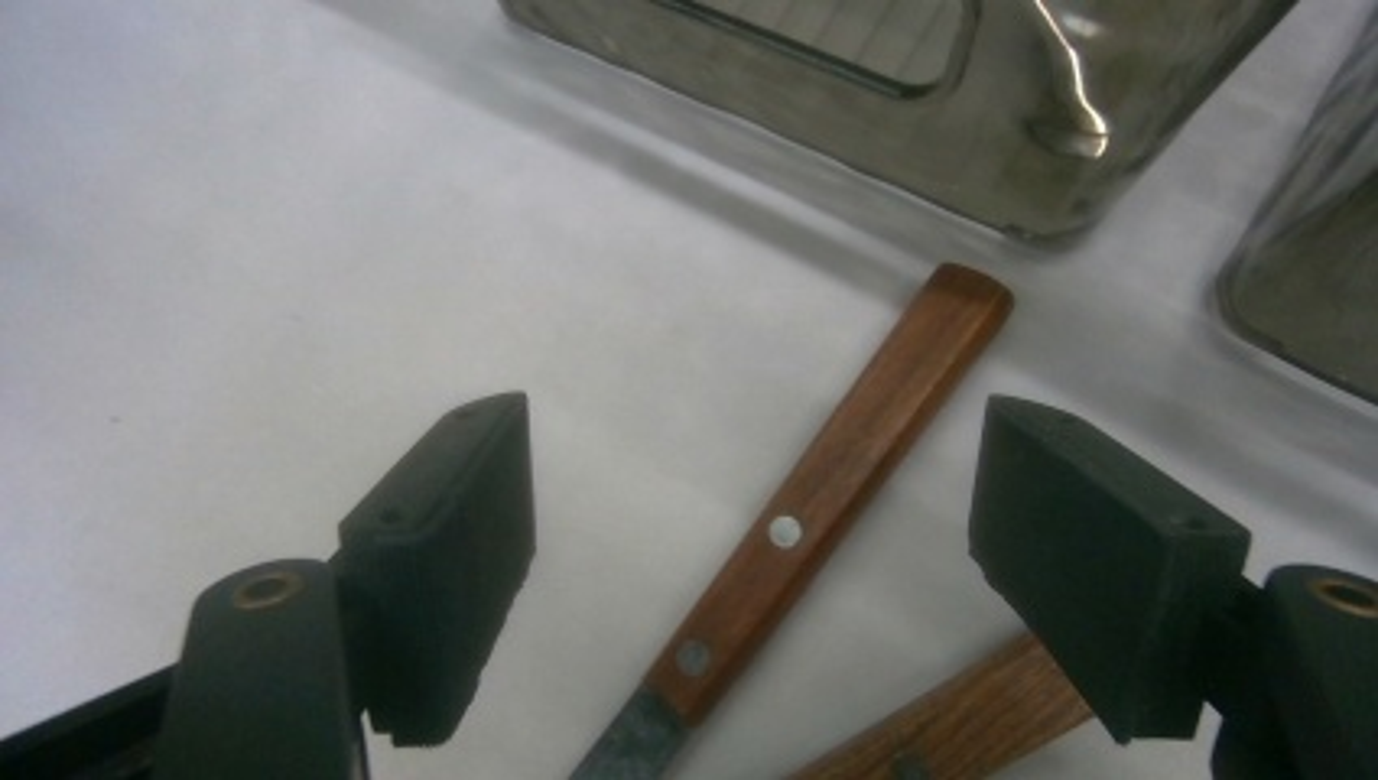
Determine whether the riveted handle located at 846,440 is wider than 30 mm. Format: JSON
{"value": false}
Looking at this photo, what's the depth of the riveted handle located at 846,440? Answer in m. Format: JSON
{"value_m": 0.128}
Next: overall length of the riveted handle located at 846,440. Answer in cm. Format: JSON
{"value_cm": 9.5}
